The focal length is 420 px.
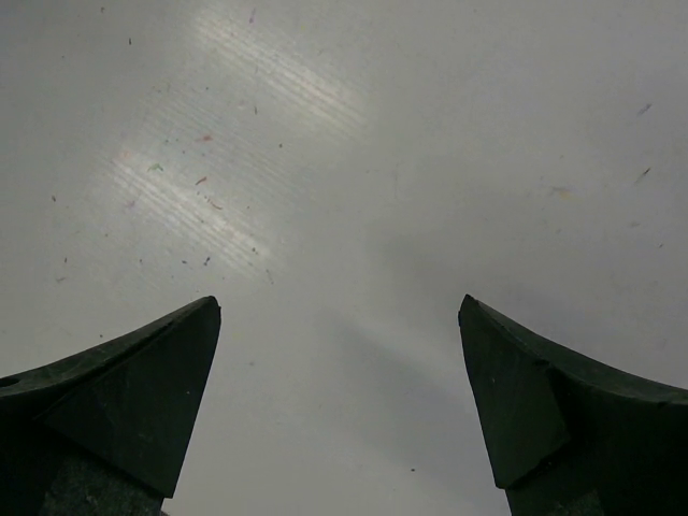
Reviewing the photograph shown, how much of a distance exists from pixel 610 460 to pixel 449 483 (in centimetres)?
24.9

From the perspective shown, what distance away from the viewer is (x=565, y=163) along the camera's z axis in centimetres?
24.6

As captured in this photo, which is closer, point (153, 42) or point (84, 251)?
point (153, 42)

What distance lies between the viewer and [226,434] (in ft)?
0.96

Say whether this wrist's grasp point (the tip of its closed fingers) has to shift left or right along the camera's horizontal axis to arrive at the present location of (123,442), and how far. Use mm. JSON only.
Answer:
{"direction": "left", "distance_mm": 44}

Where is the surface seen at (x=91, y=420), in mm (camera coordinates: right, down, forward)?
(-49, 31, 79)

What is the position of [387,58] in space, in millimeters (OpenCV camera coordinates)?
(21, -117, 249)

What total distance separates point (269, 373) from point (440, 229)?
147mm

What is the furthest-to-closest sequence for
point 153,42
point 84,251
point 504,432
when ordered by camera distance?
point 84,251 → point 153,42 → point 504,432

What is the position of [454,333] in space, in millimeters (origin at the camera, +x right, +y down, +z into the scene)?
(64, 49, 266)

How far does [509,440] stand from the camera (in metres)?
0.10

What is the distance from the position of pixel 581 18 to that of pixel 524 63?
38mm

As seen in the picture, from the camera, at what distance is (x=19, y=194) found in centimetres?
28.7

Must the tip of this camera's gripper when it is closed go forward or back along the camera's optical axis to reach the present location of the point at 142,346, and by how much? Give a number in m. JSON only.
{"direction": "back", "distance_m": 0.051}

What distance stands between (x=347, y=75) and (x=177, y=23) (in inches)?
4.41

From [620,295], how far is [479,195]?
104 mm

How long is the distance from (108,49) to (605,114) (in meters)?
0.31

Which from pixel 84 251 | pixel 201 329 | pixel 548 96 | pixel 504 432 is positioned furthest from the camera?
pixel 84 251

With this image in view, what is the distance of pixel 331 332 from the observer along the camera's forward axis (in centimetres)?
27.5

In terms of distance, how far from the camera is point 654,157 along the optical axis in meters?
0.24

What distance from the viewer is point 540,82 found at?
242 mm

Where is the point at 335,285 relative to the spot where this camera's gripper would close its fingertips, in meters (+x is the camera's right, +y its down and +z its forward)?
(-0.005, 0.000, 0.121)

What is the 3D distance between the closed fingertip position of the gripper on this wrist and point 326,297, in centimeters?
12.4

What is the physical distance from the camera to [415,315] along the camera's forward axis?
267mm

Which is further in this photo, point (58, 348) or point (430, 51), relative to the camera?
point (58, 348)

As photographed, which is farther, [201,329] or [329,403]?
[329,403]

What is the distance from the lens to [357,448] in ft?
0.93
